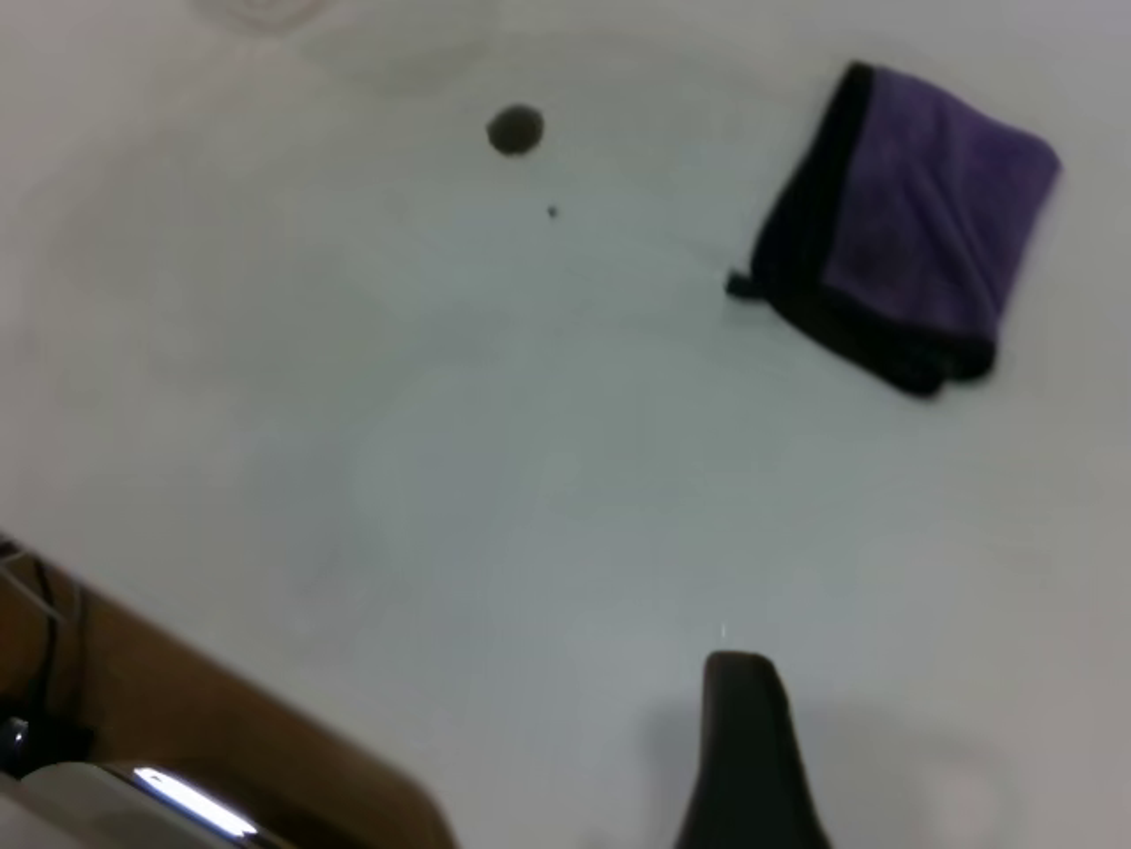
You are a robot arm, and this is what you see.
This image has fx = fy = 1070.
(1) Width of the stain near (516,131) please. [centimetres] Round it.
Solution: 3 cm
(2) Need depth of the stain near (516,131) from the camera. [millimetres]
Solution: 512 mm
